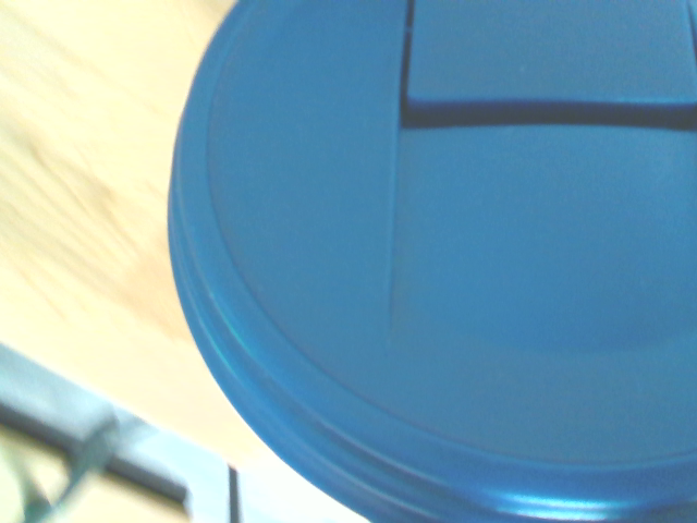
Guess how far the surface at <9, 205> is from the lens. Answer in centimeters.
It's about 31.4 centimeters away.
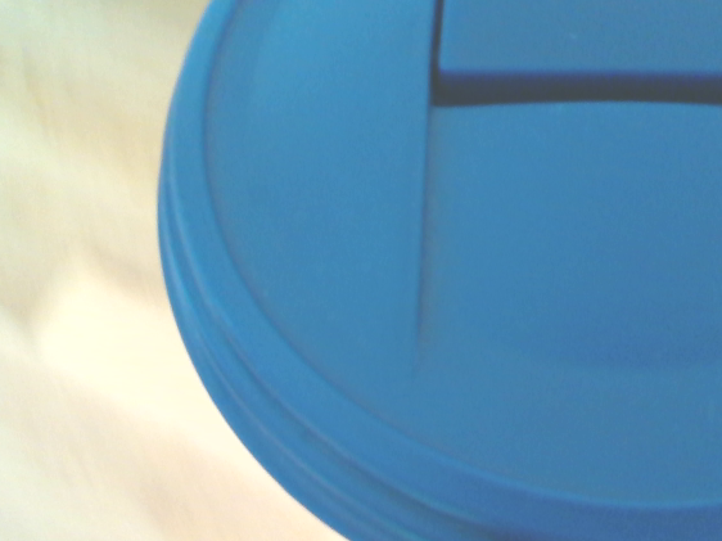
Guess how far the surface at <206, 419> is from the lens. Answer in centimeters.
It's about 40.8 centimeters away.
